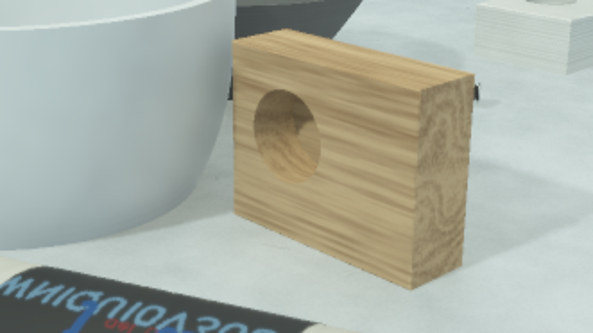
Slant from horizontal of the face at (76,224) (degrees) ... 65°
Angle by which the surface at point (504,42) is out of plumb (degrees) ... 0°
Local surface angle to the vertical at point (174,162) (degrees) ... 16°
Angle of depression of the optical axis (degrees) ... 20°
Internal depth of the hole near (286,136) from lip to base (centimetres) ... 2 centimeters
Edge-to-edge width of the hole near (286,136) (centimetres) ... 3 centimeters
